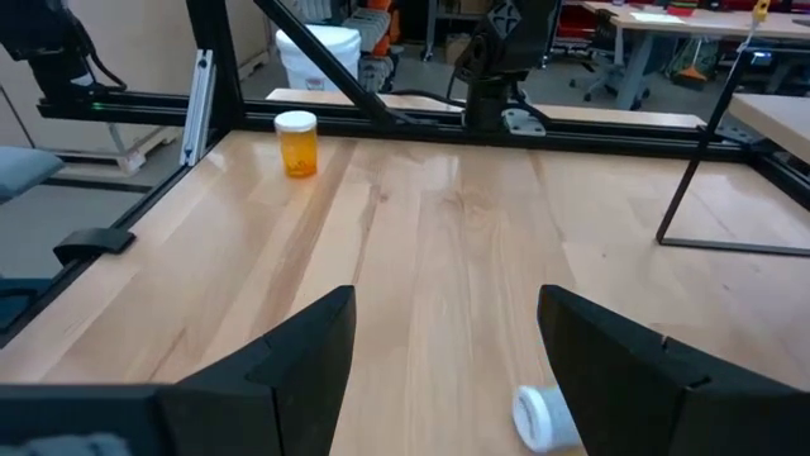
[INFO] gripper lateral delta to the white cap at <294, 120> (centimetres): left by 13.6
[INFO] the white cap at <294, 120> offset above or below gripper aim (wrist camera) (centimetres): up by 0.9
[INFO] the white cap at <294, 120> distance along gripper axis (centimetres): 37.0
